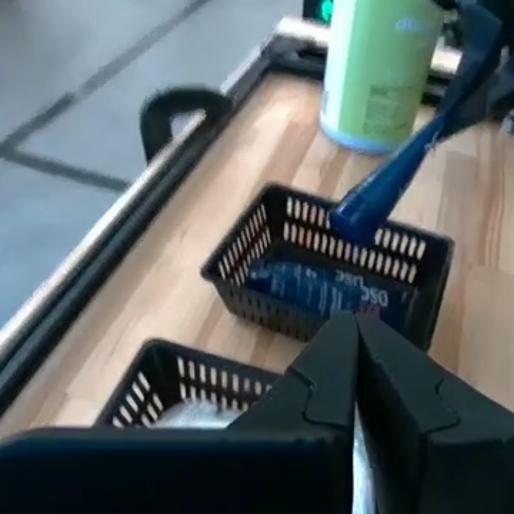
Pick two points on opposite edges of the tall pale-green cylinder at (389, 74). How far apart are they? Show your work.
Real size ≈ 10.2 cm
Edge pixels: (325, 67), (426, 79)
Size in pixels = √((426 - 325)² + (79 - 67)²) = 102 px
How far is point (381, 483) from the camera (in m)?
0.079
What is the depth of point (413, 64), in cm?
44.1
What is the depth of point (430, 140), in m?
0.285
